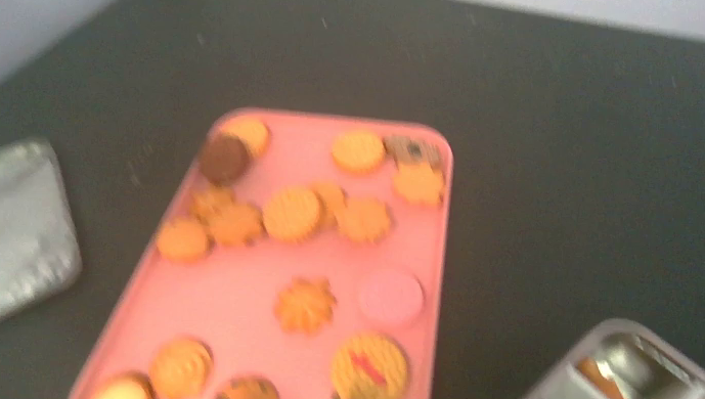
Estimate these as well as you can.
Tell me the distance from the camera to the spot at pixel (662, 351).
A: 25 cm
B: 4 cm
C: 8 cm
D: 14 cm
A
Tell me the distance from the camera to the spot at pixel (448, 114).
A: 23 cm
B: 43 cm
B
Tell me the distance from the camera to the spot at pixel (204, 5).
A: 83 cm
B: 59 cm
B
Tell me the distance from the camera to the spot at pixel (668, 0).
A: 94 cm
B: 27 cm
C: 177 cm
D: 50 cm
D
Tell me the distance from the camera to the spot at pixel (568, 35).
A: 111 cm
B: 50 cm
B
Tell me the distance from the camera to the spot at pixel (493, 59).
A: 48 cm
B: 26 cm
A
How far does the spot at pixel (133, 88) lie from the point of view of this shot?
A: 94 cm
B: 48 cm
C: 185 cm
B
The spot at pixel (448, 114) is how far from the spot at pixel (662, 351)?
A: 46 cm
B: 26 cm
B
